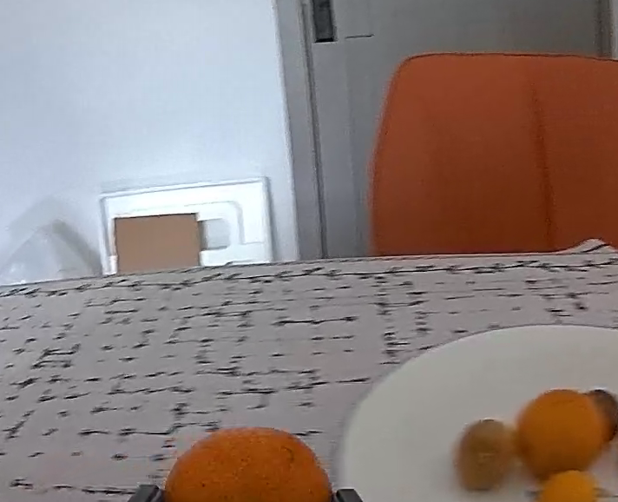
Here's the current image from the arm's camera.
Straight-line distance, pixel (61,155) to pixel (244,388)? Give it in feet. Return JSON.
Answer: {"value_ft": 5.2}
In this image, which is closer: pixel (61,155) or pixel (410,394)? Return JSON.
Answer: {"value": "pixel (410,394)"}
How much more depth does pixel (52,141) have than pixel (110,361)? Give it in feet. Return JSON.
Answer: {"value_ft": 4.4}
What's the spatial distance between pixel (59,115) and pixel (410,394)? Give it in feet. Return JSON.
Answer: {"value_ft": 5.5}
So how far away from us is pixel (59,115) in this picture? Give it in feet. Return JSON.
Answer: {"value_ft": 5.6}
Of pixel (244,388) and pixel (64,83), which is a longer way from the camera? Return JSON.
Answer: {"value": "pixel (64,83)"}
